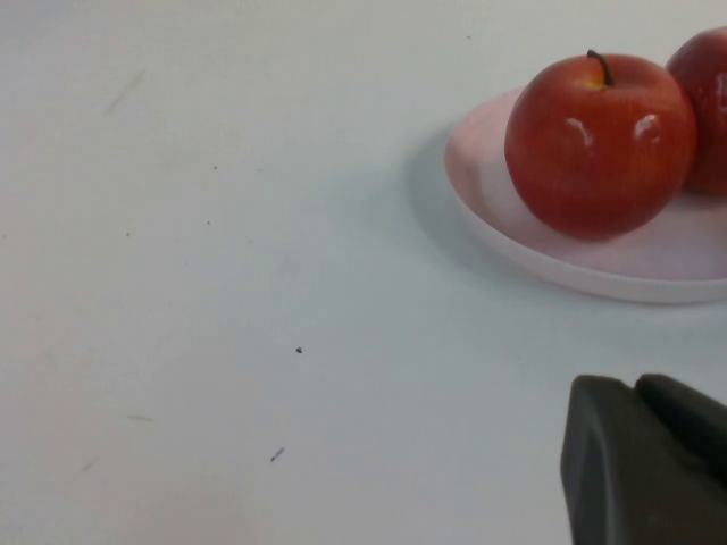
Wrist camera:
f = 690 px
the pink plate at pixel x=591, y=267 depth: 31.5 centimeters
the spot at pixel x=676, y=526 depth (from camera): 6.8 centimeters
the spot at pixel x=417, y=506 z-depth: 23.2 centimeters
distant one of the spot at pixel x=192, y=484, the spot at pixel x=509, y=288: the spot at pixel x=509, y=288
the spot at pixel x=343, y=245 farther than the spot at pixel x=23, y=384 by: 5.9 centimeters
